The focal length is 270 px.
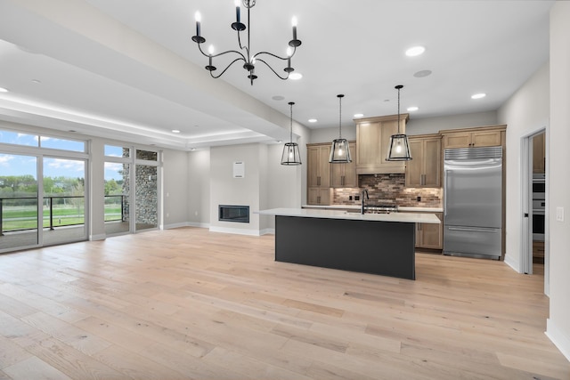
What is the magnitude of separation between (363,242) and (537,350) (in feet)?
7.18

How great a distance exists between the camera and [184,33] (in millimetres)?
2727

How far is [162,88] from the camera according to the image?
340 centimetres

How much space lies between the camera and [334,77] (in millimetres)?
3855

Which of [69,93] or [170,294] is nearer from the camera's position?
[170,294]

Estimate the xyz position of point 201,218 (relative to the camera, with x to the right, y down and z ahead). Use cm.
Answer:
(-281, 96, 918)

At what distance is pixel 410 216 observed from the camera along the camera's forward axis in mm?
4023

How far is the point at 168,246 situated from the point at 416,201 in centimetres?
563

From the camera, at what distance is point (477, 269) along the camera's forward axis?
434cm

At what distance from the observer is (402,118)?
5.61 metres

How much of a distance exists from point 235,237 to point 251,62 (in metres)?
5.59

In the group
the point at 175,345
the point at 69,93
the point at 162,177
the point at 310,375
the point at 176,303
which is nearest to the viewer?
the point at 310,375

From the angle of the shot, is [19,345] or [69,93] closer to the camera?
[19,345]

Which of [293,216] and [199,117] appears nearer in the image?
[293,216]

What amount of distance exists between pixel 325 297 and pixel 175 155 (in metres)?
7.39

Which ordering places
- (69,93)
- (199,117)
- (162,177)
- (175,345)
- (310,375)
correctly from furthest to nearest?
(162,177) > (199,117) > (69,93) > (175,345) > (310,375)

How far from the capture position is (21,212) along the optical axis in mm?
5637

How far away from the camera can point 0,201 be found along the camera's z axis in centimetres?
539

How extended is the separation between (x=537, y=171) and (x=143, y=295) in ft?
20.1

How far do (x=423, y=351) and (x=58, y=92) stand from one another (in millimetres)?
5977

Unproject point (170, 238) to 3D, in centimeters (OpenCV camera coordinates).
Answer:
(-297, 125, 705)

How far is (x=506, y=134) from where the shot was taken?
4.79 meters

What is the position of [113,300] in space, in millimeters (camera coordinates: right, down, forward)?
(-1950, 1256, 3096)
